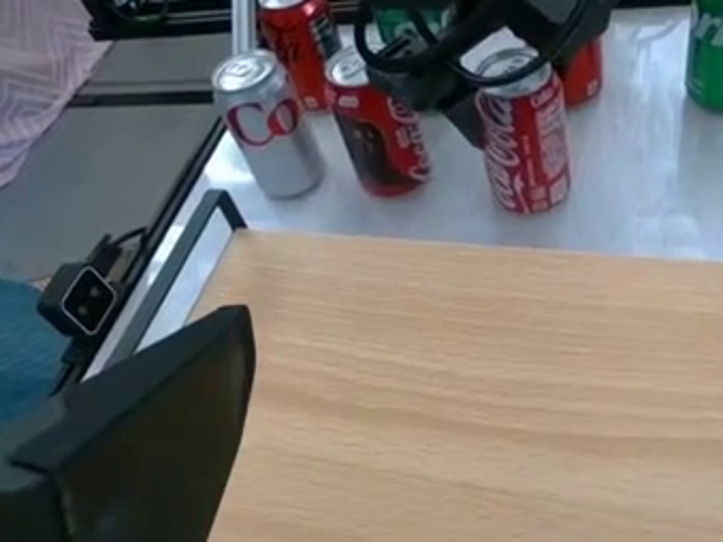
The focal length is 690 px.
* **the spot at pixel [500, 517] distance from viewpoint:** 27.0 centimeters
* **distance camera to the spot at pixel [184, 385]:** 8.8 centimeters
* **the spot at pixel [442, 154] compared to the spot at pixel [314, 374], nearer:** the spot at pixel [314, 374]
